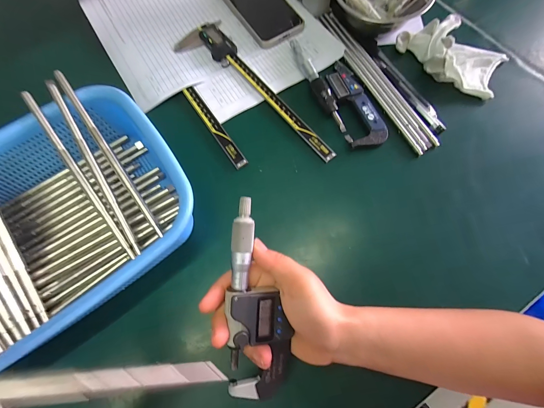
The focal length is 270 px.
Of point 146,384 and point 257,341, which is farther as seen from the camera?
point 257,341

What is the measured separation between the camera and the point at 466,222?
29.5cm

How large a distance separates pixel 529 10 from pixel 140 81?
0.63 metres

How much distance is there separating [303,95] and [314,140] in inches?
2.78

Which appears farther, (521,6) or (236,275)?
(521,6)

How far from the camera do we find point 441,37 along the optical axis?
1.129 ft

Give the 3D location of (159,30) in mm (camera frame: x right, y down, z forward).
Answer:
(-164, -255, 394)

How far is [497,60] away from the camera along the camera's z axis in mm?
346

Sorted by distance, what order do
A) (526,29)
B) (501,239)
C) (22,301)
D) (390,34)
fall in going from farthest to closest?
(526,29)
(390,34)
(501,239)
(22,301)

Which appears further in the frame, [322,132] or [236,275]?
[322,132]

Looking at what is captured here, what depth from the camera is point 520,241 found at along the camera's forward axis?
28.4cm

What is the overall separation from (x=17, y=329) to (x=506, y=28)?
82.6cm

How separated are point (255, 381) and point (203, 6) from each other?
1.624 ft

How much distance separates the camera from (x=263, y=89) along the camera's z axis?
0.36 m

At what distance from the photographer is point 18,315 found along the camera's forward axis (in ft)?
0.83

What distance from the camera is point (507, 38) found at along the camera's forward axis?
485 millimetres

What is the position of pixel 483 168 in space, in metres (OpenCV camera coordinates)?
(0.239, -0.040, 0.305)

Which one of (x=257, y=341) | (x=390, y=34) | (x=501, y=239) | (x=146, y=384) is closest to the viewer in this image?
(x=146, y=384)

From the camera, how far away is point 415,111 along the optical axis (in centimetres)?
33.9

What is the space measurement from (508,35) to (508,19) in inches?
1.18

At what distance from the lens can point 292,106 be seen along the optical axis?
0.36m

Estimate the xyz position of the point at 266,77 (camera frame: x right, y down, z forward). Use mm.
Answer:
(-7, -173, 368)

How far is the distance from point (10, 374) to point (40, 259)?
105mm
